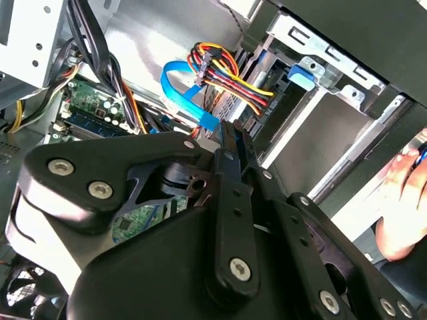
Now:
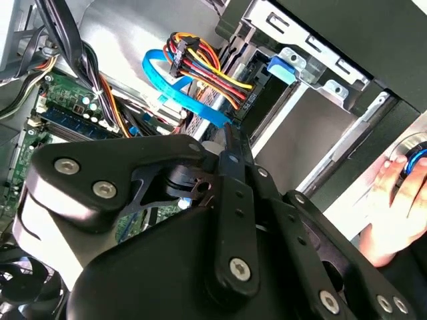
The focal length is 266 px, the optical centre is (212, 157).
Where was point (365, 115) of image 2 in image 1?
[381, 117]
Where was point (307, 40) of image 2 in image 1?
[327, 50]
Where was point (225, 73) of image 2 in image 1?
[245, 79]
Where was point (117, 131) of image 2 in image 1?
[137, 132]
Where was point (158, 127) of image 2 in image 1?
[175, 128]
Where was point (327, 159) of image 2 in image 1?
[345, 159]
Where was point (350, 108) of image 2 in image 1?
[366, 110]
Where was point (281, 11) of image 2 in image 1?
[302, 24]
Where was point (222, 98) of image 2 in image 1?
[244, 104]
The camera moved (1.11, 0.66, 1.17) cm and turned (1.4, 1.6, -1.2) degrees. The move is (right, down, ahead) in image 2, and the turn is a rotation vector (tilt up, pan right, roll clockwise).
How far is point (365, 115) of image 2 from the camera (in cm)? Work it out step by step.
In image 1: (381, 117)
Lens distortion: small
With the camera's turn undone = (381, 117) rotated by (-1.4, -1.6, 1.2) degrees = (371, 128)
Disparity in y = 128 - 115 = 13 px
Pixels from centre = 128 - 157 = -29 px
Depth = (focal length * move down - pixels from centre * move ahead) / disparity = (266 * 0.66 - (-29) * 1.17) / 13 = (175.56 - (-33.93)) / 13 = 209.49 / 13 = 16.1 cm
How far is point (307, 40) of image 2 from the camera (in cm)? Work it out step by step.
In image 1: (327, 50)
Lens distortion: small
With the camera's turn undone = (327, 50) rotated by (-1.4, -1.6, 1.2) degrees = (319, 61)
Disparity in y = 61 - 40 = 21 px
Pixels from centre = 61 - 157 = -96 px
Depth = (focal length * move down - pixels from centre * move ahead) / disparity = (266 * 0.66 - (-96) * 1.17) / 21 = (175.56 - (-112.32)) / 21 = 287.88 / 21 = 13.7 cm
